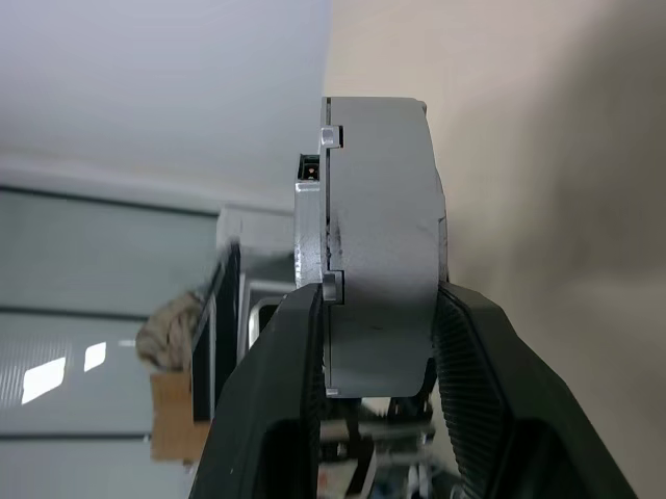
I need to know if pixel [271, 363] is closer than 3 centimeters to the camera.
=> no
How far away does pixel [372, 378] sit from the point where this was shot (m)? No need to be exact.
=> 0.10 meters
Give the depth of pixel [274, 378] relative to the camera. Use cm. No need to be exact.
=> 6 centimeters
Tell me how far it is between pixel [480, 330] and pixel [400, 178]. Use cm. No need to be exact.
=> 4 centimeters
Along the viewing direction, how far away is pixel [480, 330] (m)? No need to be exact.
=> 0.07 meters
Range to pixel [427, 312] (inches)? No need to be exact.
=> 4 inches
